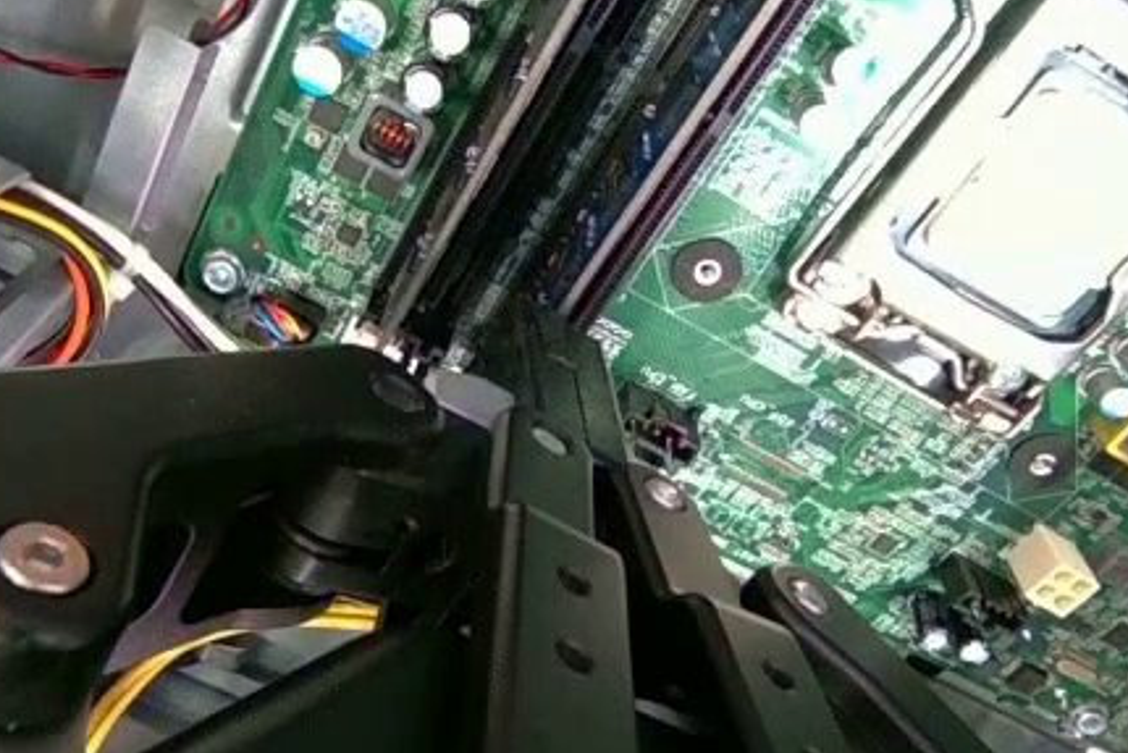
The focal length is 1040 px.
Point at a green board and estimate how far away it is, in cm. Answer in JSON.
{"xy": [830, 473], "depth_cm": 19.9}
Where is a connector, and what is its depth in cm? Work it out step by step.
Position in the image: (1058, 583)
Endpoints: (1023, 537), (1079, 606)
Apparent size = sqrt((1079 - 1023)^2 + (606 - 537)^2) = 89 px
True size ≈ 1.6 cm
Depth = focal length * true size / apparent size = 1040 * 1.6 / 89 = 18.7 cm
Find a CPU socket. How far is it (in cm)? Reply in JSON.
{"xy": [1076, 137], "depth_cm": 15.6}
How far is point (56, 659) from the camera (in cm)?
7.0
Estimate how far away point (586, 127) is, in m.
0.16
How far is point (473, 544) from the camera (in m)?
0.11
